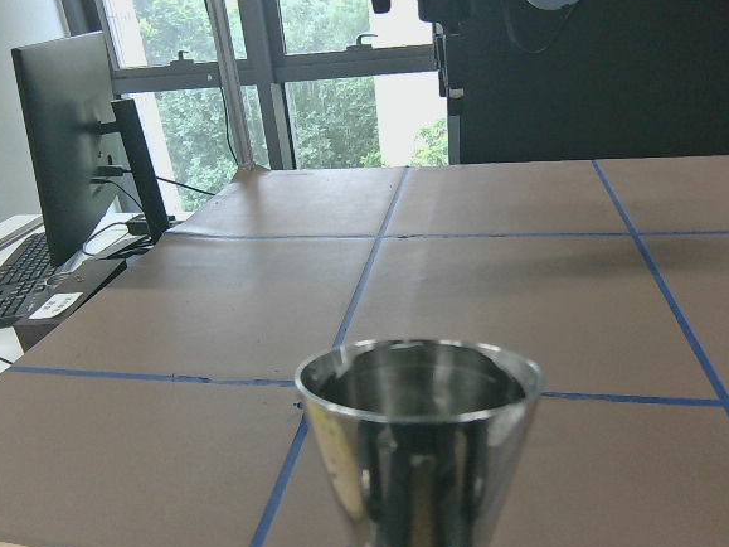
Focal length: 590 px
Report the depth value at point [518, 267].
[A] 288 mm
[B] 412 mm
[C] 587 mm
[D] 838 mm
[D] 838 mm
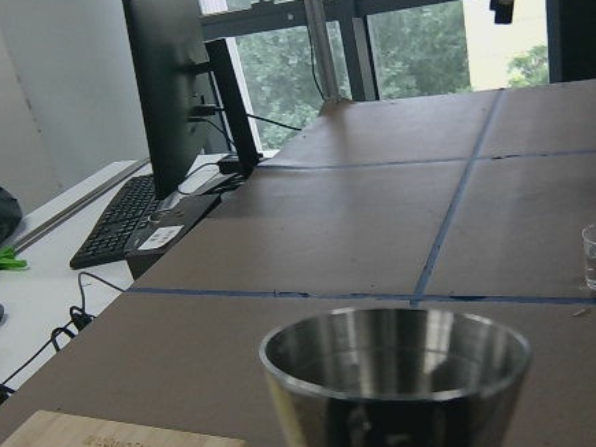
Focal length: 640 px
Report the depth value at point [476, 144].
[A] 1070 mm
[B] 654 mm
[A] 1070 mm
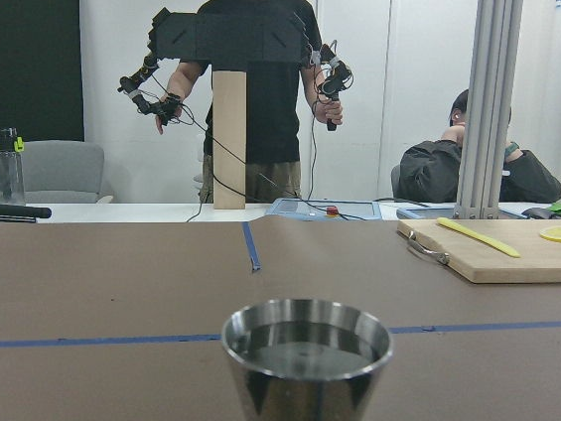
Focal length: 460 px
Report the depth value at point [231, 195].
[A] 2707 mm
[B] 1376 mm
[B] 1376 mm
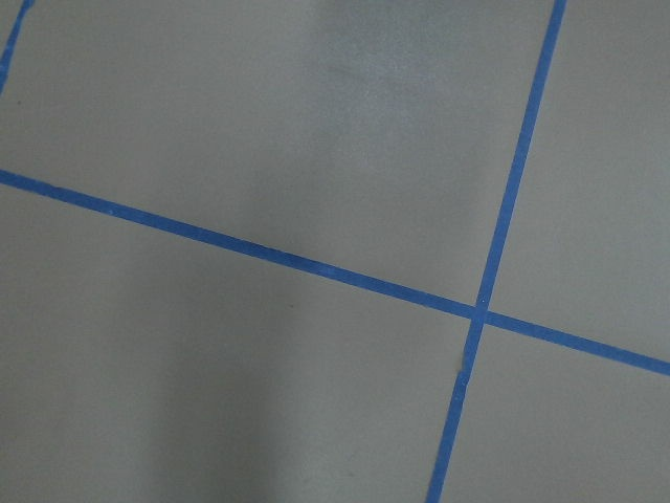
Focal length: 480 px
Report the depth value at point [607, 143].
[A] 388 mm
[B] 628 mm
[A] 388 mm
